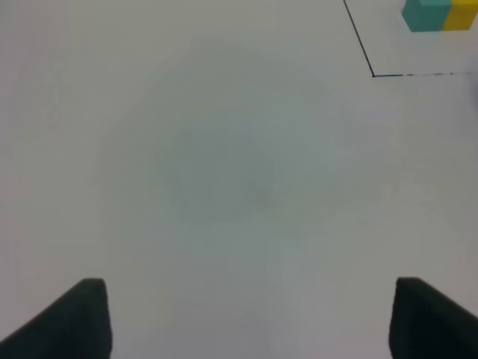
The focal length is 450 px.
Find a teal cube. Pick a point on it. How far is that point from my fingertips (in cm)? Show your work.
Where the fingertips would meet: pixel (255, 292), depth ≈ 12.4 cm
Teal cube: pixel (423, 15), depth ≈ 56.3 cm
Ahead = object depth - fingertip depth = 56.3 - 12.4 = 43.9 cm
Right of the fingertips ≈ 21.9 cm
Down from the fingertips ≈ -23.5 cm
Straight-line distance = √(ahead² + right² + down²) = √(43.9² + 21.9² + (-23.5)²) = 54.4 cm
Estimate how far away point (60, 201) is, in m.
0.409
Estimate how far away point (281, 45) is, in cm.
55.6
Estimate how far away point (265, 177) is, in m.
0.435
